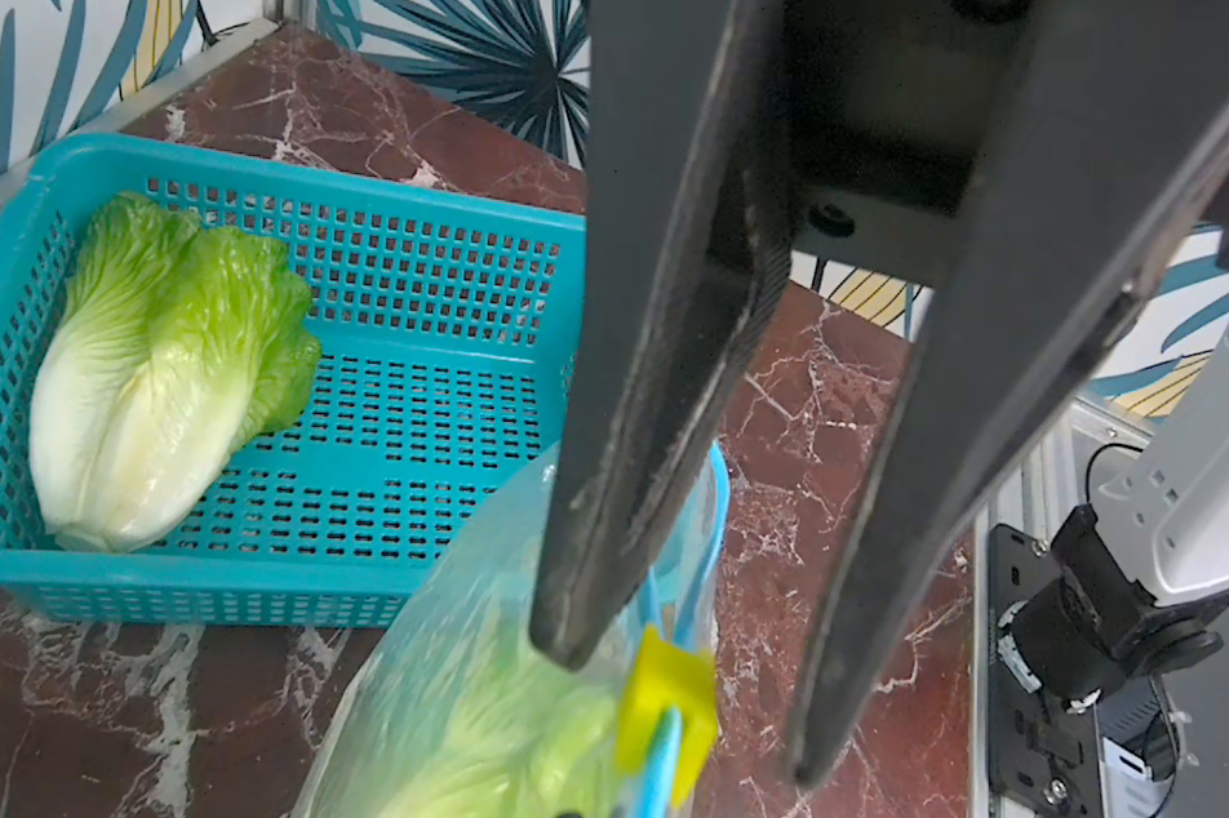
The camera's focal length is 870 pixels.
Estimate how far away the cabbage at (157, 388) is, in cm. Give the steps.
True size: about 12.6 cm
Endpoints: (48, 353), (281, 429)
Size in pixels = sqrt((281 - 48)^2 + (429 - 353)^2) = 245 px
Distance from the camera = focal length * true size / size in pixels = 870 * 12.6 / 245 = 44.7 cm
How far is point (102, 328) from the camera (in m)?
0.438
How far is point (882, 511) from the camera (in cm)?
8.4
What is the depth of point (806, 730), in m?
0.087
